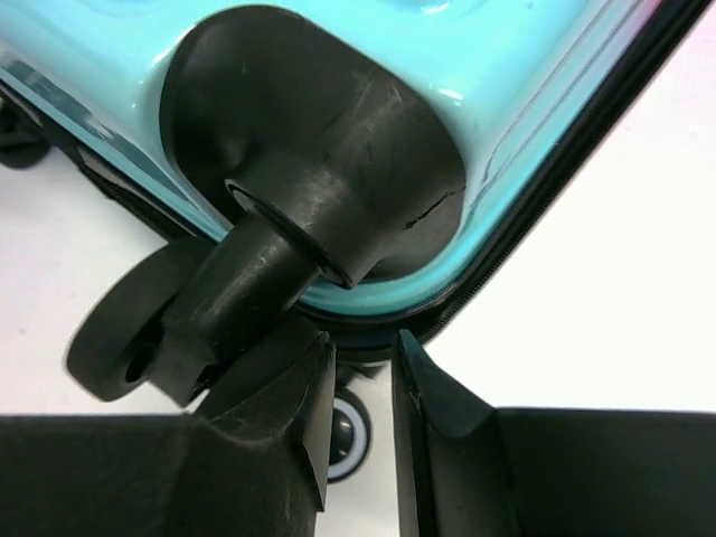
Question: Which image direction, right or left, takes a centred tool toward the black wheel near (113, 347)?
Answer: Left.

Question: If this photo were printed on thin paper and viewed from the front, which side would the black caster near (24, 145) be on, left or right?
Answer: Left.

